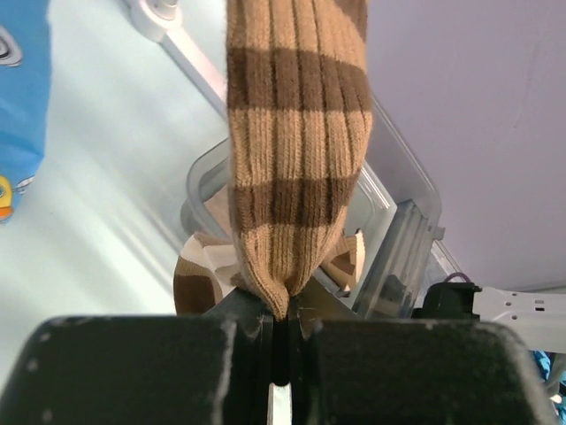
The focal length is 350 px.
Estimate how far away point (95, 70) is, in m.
0.367
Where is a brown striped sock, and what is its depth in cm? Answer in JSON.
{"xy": [299, 95], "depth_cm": 7.7}
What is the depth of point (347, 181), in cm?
8.3
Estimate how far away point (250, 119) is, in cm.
7.4
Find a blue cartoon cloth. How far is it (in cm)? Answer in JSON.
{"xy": [24, 27], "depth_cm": 19.4}
